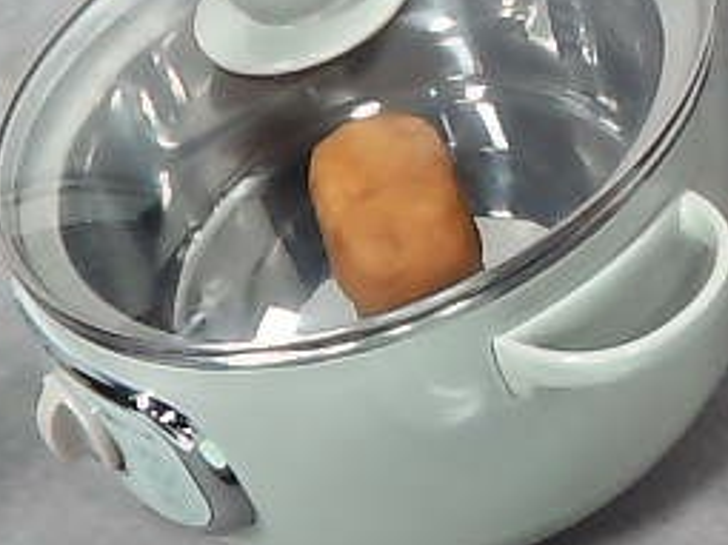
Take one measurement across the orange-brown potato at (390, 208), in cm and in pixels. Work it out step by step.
Real span ≈ 5.0 cm
Opposite edges: (321, 232), (462, 185)
Span in pixels = √((462 - 321)² + (232 - 185)²) = 149 px
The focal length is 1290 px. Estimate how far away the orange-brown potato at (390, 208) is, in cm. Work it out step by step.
Distance from the camera = focal length · real span / span in pixels = 1290 · 5.0 / 149 = 43.3 cm
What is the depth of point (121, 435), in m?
0.406
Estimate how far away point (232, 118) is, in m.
0.486
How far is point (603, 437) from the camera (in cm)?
38.8
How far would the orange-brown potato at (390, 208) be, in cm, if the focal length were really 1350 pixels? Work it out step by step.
Distance from the camera = focal length · real span / span in pixels = 1350 · 5.0 / 149 = 45.3 cm
